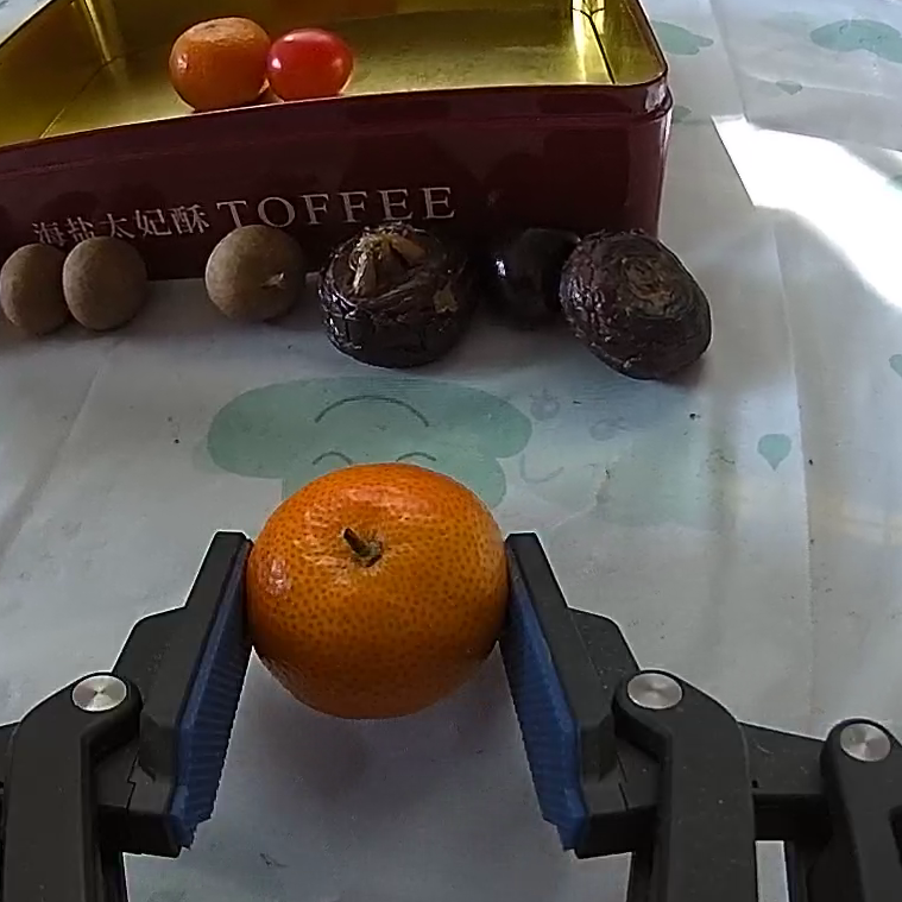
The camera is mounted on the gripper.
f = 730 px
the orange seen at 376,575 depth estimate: 10 cm
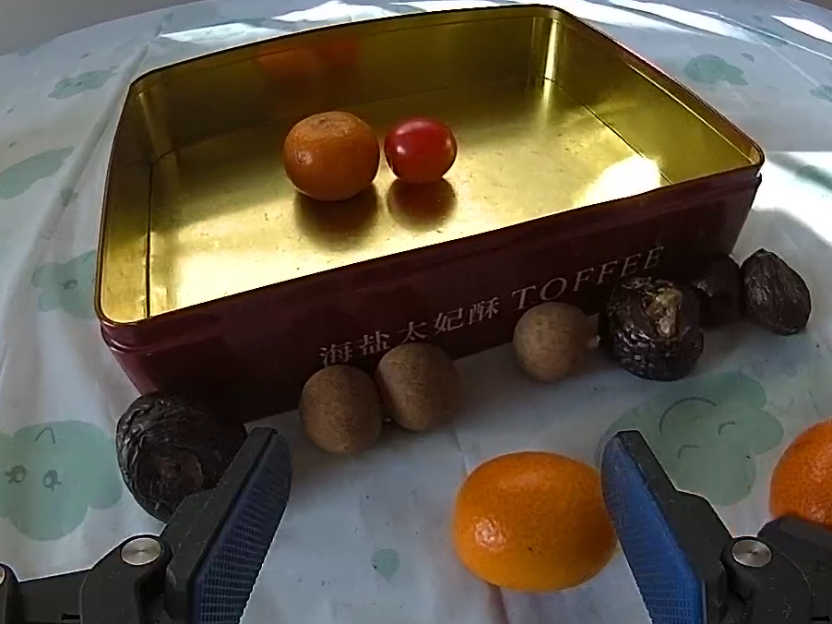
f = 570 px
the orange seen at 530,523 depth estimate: 12 cm
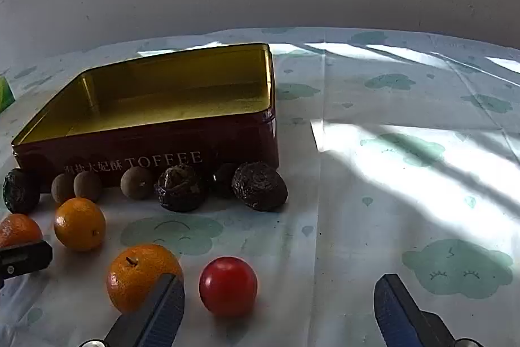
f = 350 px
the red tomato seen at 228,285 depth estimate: 16 cm
